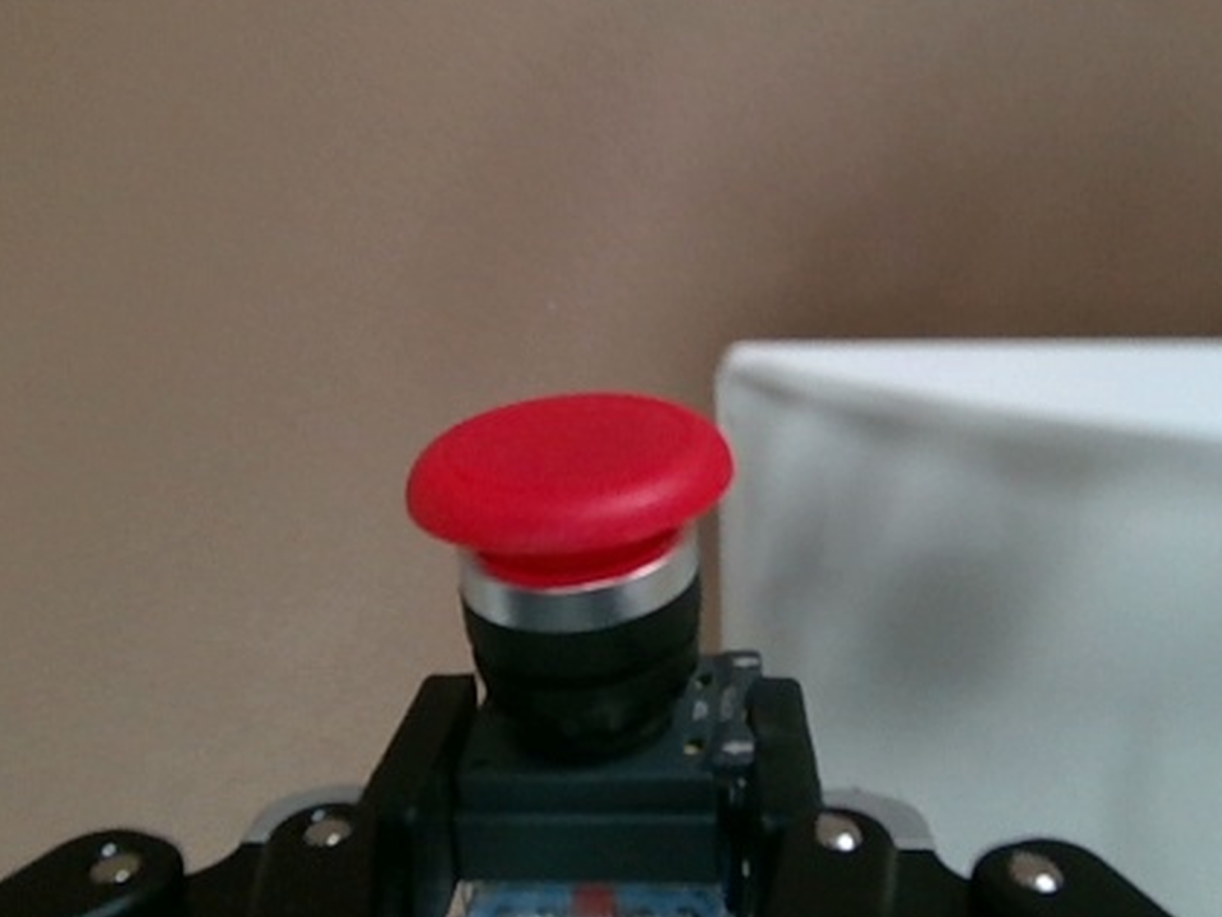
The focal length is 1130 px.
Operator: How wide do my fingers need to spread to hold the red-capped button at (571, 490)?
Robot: Probably around 37 mm.
